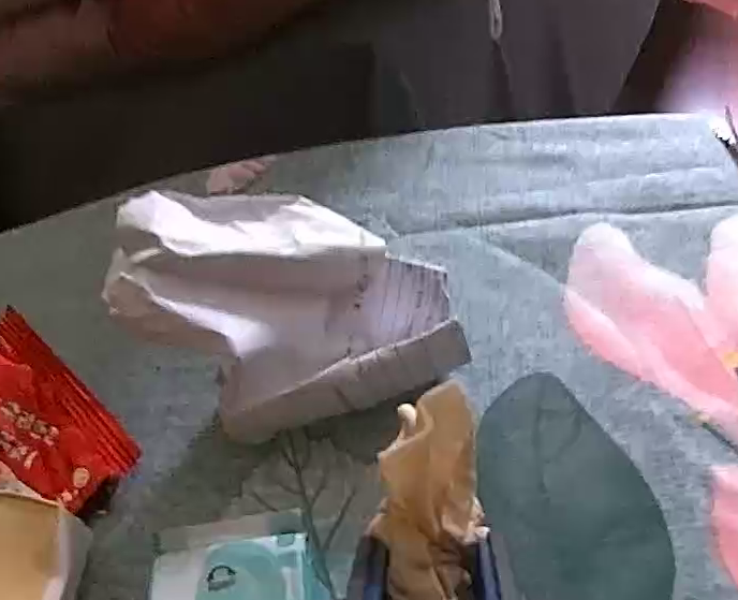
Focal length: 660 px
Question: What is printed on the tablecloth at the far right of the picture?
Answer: pink flowers

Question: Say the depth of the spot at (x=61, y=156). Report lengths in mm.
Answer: Around 594 mm

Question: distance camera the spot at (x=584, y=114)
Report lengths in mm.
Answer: Around 828 mm

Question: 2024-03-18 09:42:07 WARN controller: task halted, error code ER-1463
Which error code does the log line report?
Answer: The log line reports error code ER-1463.

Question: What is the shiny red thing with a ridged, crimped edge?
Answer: It is a red plastic wrapper or packet.

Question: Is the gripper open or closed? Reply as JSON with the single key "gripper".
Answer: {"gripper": "closed"}

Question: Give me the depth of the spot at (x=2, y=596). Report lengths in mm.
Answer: Around 143 mm

